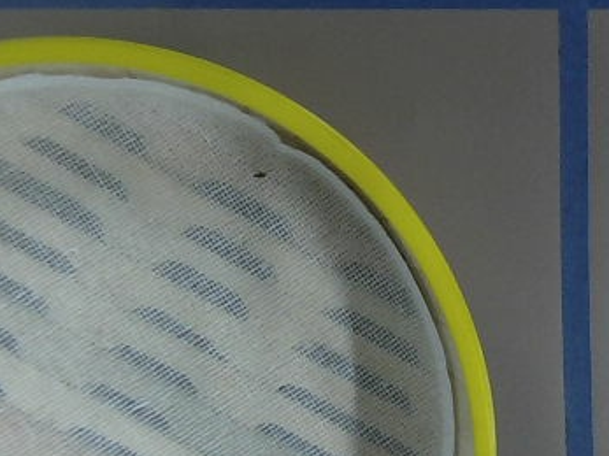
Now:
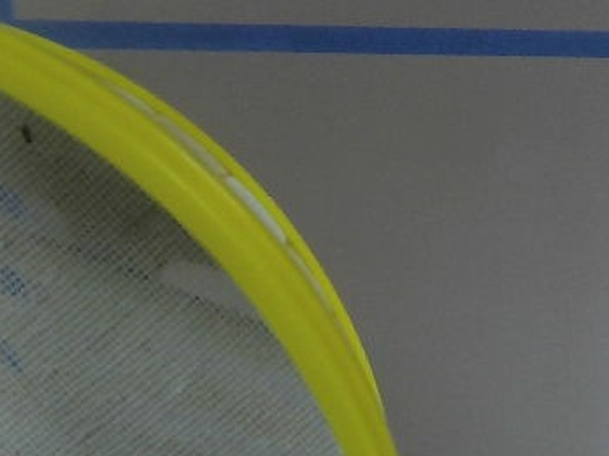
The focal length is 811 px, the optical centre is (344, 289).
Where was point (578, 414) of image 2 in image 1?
[514, 415]
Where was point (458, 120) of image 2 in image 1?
[374, 80]
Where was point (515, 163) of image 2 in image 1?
[439, 131]
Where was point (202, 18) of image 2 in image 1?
out of view
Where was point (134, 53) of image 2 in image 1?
out of view
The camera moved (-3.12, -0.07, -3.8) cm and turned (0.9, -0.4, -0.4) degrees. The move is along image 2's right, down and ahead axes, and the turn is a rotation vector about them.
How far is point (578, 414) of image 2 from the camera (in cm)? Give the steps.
In image 1: (514, 415)
Lens distortion: small
Corrected for the turn = (514, 415) rotated by (-0.9, 0.4, 0.4) degrees = (519, 429)
Parallax in x = 519 - 578 = -59 px
Pixels from centre = 519 - 344 = 175 px
Depth = (focal length · move right - pixels from centre · move ahead) / parallax = (811 · (-3.12) - 175 · (-3.8)) / (-59) = (-2530.32 - (-665)) / (-59) = -1865.32 / (-59) = 31.6 cm
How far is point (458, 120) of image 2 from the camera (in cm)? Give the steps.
In image 1: (374, 80)
Lens distortion: small
Corrected for the turn = (374, 80) rotated by (-0.9, 0.4, 0.4) degrees = (381, 94)
Parallax in x = 381 - 458 = -77 px
Pixels from centre = 381 - 344 = 37 px
Depth = (focal length · move right - pixels from centre · move ahead) / parallax = (811 · (-3.12) - 37 · (-3.8)) / (-77) = (-2530.32 - (-140.6)) / (-77) = -2389.72 / (-77) = 31.0 cm
